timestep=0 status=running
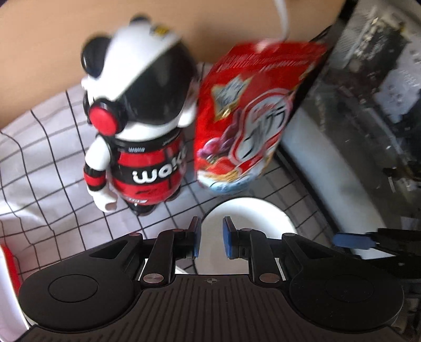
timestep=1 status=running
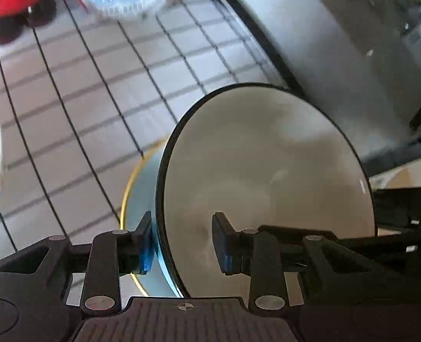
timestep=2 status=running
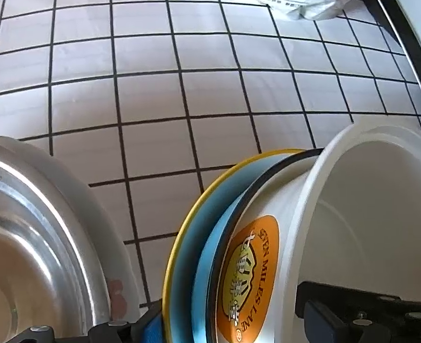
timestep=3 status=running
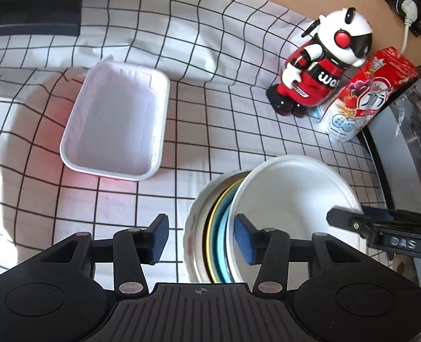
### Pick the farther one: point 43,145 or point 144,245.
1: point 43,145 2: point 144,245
1

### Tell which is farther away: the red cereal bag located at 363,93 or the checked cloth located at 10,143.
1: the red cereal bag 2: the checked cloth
1

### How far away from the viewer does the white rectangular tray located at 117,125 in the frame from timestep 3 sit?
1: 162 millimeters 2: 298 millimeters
2

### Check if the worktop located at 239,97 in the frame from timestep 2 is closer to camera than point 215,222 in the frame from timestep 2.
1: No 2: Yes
1

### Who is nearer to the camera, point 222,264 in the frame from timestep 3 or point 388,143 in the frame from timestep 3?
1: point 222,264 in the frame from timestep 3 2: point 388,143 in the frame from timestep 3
1

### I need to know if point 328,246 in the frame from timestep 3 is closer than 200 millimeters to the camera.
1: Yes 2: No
1

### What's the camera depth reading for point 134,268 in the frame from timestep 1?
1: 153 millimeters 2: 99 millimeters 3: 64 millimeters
2

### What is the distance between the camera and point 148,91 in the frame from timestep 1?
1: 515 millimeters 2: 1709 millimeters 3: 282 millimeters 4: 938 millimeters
3

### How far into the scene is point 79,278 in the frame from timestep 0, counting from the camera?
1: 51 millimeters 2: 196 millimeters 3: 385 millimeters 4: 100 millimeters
1

